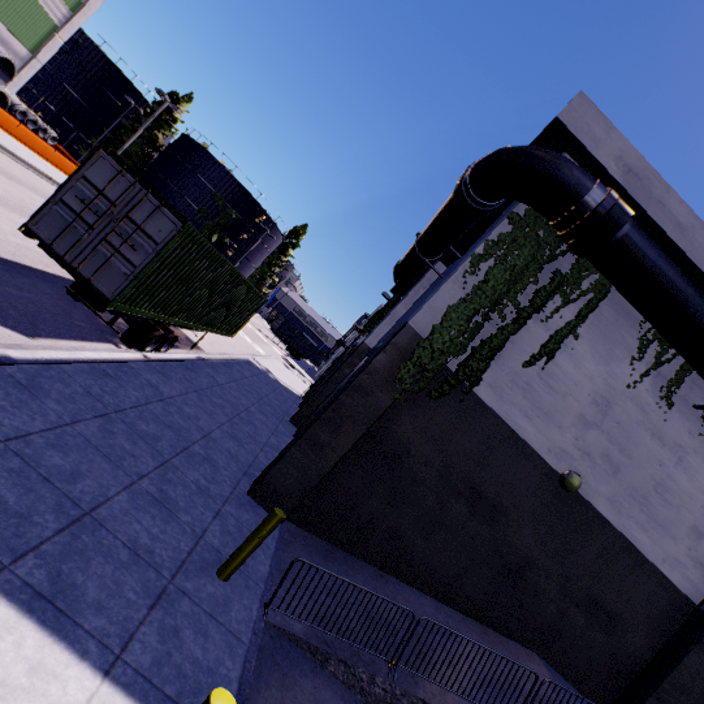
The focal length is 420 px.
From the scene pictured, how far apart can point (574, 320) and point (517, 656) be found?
758 cm

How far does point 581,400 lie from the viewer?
31.4 feet

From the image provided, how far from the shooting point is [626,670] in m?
9.54

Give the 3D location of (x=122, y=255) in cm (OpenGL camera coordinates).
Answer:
(-460, 191, -858)

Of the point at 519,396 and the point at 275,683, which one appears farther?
the point at 519,396

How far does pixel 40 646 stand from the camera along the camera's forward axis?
321cm

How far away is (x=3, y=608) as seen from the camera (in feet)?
10.6

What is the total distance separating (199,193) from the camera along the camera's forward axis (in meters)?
53.3

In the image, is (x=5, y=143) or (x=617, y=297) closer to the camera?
(x=617, y=297)

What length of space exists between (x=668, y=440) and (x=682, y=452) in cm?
47

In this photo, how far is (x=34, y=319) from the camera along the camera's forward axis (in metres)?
8.67

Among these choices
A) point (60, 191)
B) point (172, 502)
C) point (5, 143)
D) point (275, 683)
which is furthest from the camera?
point (5, 143)

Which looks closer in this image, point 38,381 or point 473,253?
point 38,381

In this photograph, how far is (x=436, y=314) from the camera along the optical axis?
29.2 ft

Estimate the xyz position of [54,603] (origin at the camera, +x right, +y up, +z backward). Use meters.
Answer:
(-2.62, -2.22, -3.58)

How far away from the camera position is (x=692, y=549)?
9689mm

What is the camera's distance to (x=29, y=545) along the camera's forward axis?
388 cm

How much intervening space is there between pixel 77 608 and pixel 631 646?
11973mm

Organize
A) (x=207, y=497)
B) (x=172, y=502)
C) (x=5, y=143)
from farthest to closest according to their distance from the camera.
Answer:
(x=5, y=143) > (x=207, y=497) > (x=172, y=502)

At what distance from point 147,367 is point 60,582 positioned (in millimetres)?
7325

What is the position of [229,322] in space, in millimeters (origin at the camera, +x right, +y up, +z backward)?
(-4933, 1159, -17037)

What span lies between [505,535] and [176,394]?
8.63 metres

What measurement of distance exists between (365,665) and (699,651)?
350 inches
